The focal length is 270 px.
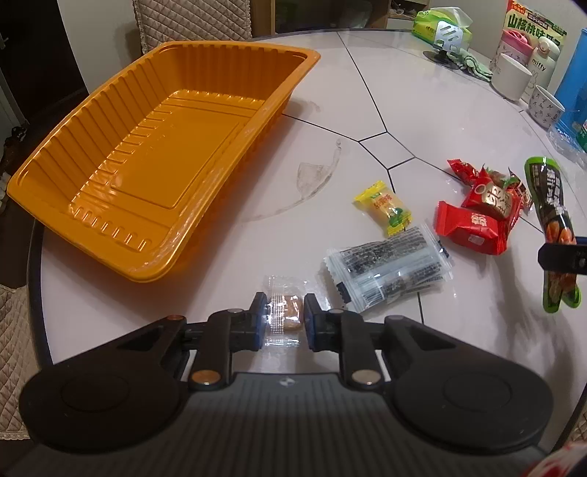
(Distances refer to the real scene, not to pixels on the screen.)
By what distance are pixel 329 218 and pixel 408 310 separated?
0.305 feet

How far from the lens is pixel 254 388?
0.057m

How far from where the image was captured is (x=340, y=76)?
346 millimetres

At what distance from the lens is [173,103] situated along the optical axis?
0.966 feet

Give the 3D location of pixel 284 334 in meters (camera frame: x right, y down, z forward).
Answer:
(-0.002, 0.064, 0.163)

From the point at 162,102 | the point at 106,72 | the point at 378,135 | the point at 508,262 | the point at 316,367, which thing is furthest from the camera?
the point at 106,72

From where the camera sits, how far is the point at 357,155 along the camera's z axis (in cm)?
25.3

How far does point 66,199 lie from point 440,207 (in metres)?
0.356

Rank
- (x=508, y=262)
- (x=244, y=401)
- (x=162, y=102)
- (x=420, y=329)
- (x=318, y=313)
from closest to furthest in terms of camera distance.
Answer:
(x=244, y=401), (x=420, y=329), (x=318, y=313), (x=508, y=262), (x=162, y=102)

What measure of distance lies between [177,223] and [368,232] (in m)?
0.142

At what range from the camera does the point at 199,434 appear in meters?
0.041

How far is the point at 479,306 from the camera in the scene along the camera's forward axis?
6.81 inches

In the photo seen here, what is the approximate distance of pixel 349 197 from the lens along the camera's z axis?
0.736 feet

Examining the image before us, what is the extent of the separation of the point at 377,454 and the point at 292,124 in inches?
11.26

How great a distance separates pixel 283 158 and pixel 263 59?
0.125 metres

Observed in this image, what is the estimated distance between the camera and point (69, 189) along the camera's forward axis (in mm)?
209

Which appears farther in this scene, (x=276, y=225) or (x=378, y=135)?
(x=378, y=135)

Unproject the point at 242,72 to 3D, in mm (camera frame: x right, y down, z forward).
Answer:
(-52, -184, 276)

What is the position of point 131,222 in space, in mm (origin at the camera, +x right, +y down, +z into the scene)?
(-130, -7, 203)

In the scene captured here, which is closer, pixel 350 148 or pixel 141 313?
pixel 141 313

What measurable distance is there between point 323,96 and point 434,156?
15.3 cm

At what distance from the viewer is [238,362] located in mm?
155

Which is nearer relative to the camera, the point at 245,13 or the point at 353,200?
the point at 353,200
